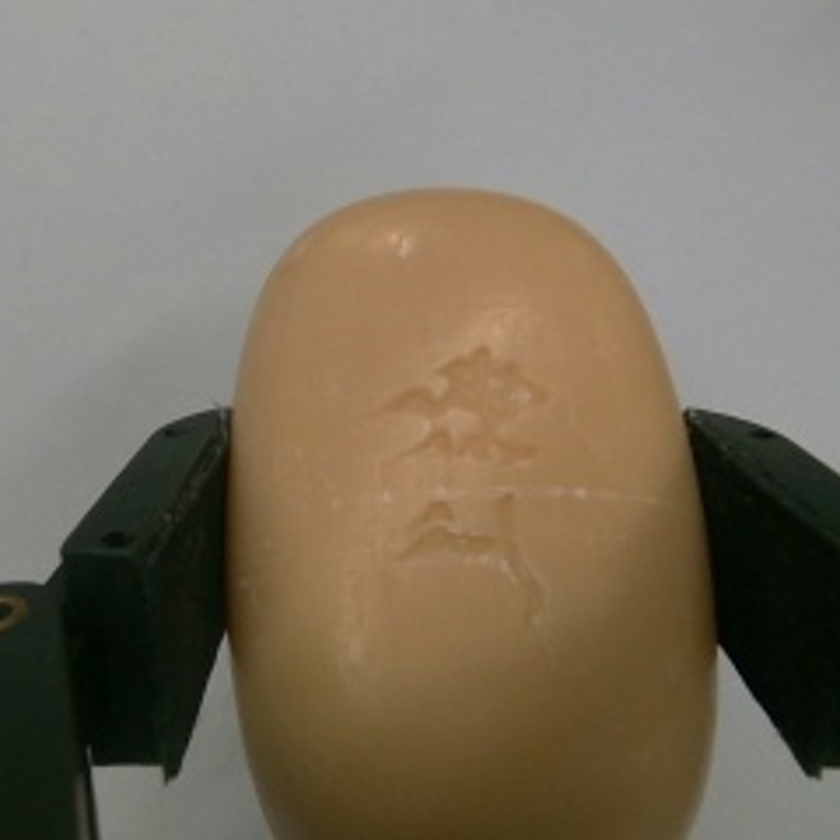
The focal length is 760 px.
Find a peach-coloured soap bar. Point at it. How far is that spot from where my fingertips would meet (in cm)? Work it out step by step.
Where the fingertips would meet: pixel (443, 470), depth: about 11.4 cm
Peach-coloured soap bar: pixel (474, 603), depth: about 7.3 cm
Forward = object depth - fingertip depth = 7.3 - 11.4 = -4.1 cm
Right of the fingertips: about 0.0 cm
Down from the fingertips: about 1.0 cm
Straight-line distance = sqrt(forward^2 + right^2 + down^2) = sqrt((-4.1)^2 + 0.0^2 + 1.0^2) = 4.2 cm
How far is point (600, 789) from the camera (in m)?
0.072
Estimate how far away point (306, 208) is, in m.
0.208
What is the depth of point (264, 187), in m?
0.211
